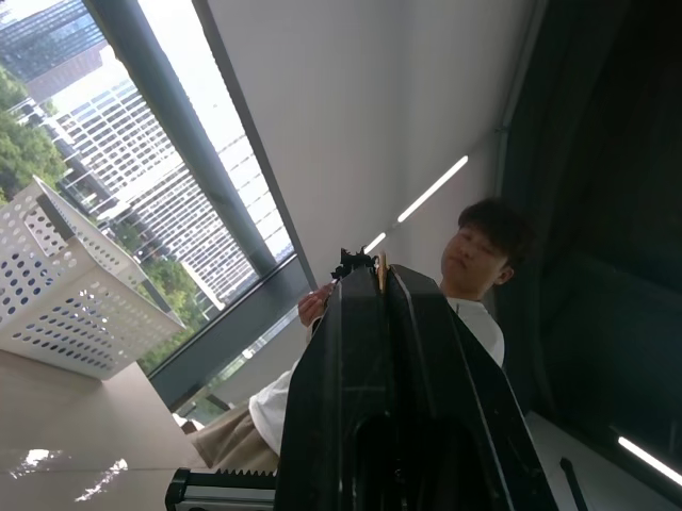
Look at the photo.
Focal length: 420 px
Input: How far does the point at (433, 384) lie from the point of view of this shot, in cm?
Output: 6.1cm
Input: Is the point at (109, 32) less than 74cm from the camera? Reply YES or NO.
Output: NO
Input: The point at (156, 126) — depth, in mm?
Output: 1246mm
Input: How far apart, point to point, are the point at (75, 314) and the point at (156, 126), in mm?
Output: 1003mm
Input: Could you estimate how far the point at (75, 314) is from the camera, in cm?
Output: 39.9cm
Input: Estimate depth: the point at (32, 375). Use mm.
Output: 363mm
